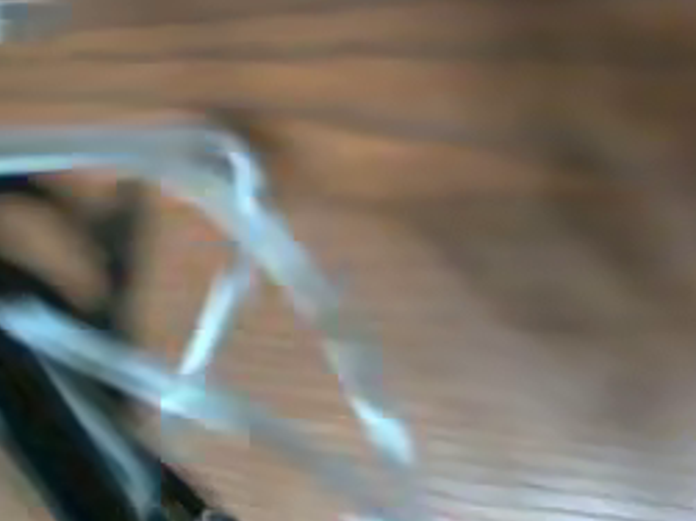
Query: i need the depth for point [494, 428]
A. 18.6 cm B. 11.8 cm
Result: A
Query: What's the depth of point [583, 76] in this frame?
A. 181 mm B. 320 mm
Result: A
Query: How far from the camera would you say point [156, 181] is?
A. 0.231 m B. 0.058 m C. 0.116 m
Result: A
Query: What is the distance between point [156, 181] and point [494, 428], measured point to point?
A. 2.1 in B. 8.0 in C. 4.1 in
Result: C
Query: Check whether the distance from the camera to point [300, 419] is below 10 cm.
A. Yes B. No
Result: B
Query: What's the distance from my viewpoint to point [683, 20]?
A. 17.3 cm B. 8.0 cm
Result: A
